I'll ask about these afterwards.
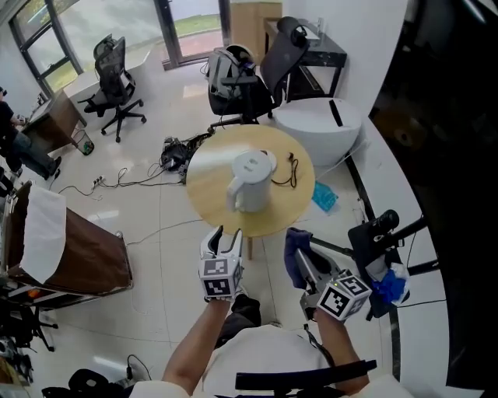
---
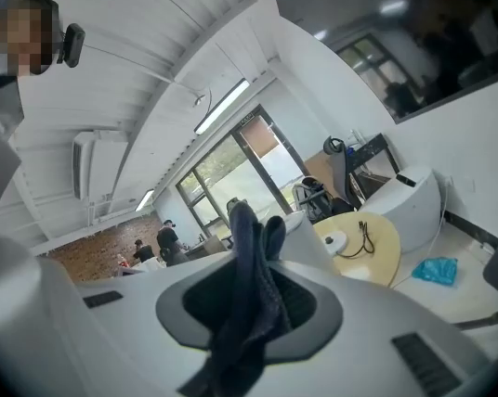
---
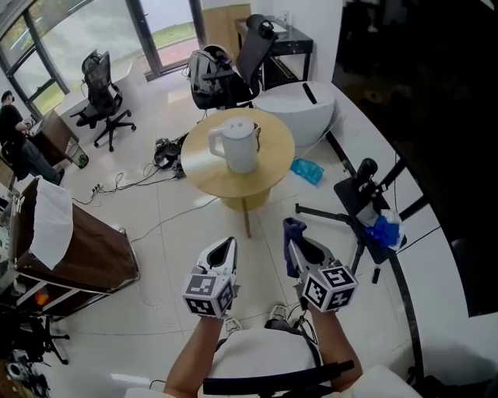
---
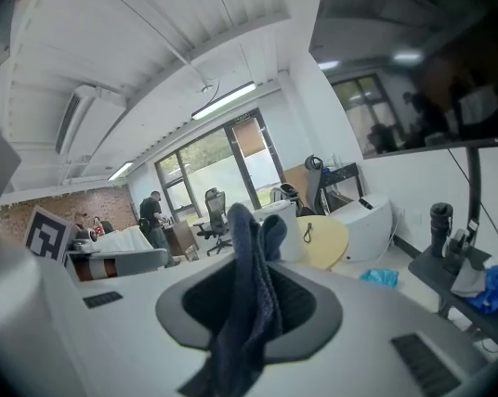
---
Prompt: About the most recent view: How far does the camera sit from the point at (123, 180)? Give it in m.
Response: 3.61 metres

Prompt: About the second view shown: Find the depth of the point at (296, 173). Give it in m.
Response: 2.76 metres

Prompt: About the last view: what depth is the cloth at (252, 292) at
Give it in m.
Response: 0.09 metres

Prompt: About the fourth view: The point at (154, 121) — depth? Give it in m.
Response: 2.21 metres

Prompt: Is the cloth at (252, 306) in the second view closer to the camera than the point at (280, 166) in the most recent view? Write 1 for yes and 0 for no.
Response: 1

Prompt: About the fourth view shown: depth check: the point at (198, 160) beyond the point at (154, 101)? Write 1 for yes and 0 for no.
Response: 1

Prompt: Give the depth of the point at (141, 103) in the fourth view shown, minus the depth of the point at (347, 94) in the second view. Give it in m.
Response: 0.43 metres

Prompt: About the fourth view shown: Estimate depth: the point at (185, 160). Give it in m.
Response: 3.47 metres

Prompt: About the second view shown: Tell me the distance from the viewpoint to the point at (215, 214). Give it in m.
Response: 3.83 metres

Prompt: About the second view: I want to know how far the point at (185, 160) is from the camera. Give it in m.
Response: 3.22 metres

